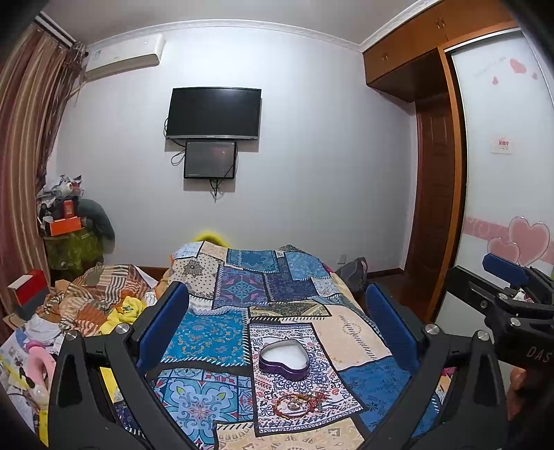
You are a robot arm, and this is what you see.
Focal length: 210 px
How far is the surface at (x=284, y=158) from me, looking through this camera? Roughly 1.68 m
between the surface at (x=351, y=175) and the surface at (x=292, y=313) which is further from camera The surface at (x=351, y=175)
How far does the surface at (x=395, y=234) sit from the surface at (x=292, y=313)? Roughly 1.96 m
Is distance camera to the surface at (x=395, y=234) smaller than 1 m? No
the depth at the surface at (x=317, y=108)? Roughly 1.65 m
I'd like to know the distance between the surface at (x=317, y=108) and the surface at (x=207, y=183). Roughly 1.14 m
